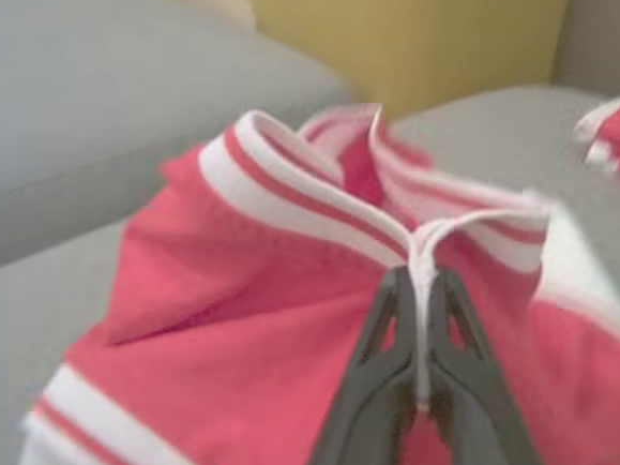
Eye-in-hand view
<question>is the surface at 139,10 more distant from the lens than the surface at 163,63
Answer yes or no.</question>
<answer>Yes</answer>
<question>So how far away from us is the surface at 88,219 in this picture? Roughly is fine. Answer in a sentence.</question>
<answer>The estimated depth of the surface at 88,219 from the camera is 502 millimeters.</answer>
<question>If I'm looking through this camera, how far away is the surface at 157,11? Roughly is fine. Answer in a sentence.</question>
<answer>From the viewpoint of this photo, the surface at 157,11 is 834 millimeters away.</answer>
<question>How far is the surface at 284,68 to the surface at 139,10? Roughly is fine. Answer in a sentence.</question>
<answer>A straight line from the surface at 284,68 to the surface at 139,10 would be 302 millimeters long.</answer>
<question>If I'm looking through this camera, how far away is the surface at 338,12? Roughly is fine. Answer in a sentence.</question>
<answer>The surface at 338,12 has a depth from the camera of 705 millimeters.</answer>
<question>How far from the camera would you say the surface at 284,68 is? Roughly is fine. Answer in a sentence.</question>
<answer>The picture puts the surface at 284,68 at a depth of 665 millimeters.</answer>
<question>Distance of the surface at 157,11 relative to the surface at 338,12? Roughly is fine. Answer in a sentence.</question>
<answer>The direct distance between the surface at 338,12 and the surface at 157,11 works out to 293 millimeters.</answer>
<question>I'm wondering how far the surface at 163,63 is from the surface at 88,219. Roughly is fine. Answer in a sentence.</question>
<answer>The Euclidean distance from the surface at 88,219 to the surface at 163,63 measures 223 millimeters.</answer>
